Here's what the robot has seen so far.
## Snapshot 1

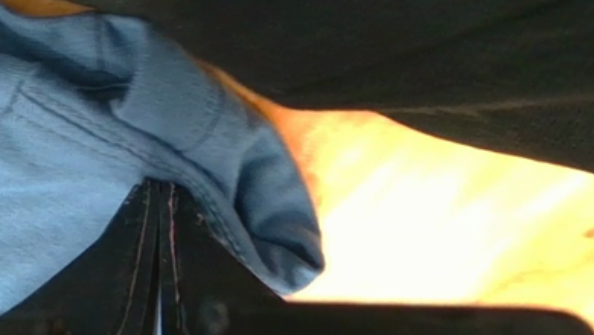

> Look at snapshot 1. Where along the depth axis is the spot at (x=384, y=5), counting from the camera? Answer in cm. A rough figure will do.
Depth: 12 centimetres.
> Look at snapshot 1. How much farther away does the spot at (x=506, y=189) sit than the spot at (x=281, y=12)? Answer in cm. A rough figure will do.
Close to 3 centimetres.
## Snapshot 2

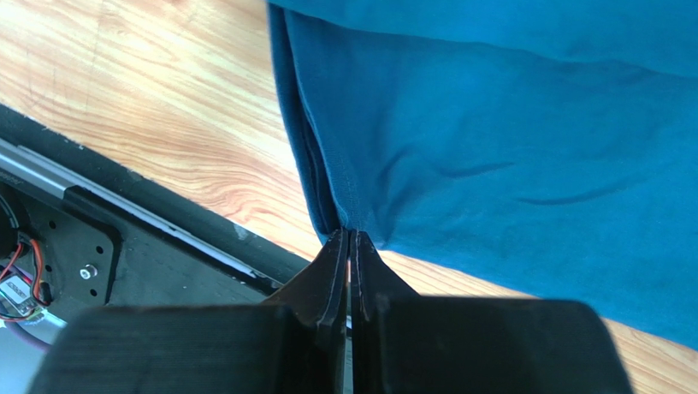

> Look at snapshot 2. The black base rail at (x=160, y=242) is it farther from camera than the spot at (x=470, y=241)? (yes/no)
yes
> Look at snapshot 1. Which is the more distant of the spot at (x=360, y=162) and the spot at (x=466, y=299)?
That would be the spot at (x=466, y=299).
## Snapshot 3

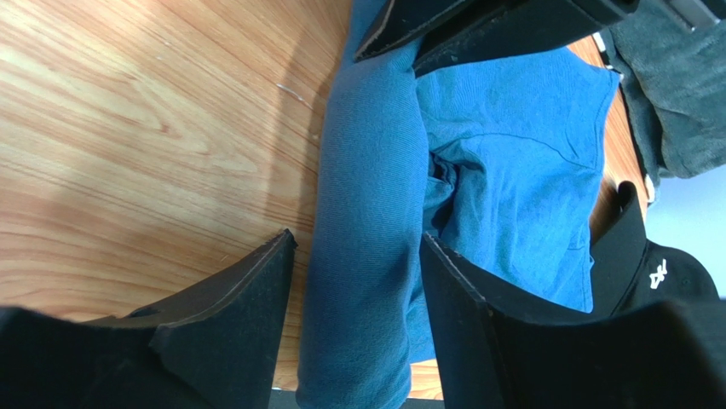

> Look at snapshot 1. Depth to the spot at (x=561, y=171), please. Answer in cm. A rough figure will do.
The spot at (x=561, y=171) sits about 15 centimetres away.
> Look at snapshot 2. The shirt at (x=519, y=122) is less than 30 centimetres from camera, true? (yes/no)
yes
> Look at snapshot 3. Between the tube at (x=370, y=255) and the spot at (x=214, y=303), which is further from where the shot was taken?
The tube at (x=370, y=255) is more distant.
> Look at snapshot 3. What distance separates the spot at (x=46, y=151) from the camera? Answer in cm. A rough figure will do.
Roughly 10 centimetres from the viewpoint.
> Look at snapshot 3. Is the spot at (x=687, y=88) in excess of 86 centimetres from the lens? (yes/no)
no
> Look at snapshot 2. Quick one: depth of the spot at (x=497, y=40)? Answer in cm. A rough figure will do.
Approximately 16 centimetres.
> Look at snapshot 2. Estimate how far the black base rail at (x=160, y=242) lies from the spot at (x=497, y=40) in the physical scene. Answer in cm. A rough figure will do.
About 24 centimetres, straight-line.
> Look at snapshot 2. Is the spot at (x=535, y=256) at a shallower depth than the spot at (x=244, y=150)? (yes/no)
yes
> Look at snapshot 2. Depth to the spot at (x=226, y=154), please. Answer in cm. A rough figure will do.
22 centimetres.
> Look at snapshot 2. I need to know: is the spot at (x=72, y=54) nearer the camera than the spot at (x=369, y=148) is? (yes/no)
no
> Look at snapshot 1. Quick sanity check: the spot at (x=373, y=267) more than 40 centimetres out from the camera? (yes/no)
no
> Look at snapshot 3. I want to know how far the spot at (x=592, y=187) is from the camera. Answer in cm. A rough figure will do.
I'd estimate 32 centimetres.
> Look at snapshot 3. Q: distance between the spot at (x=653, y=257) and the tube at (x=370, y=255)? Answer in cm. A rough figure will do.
I get 43 centimetres.
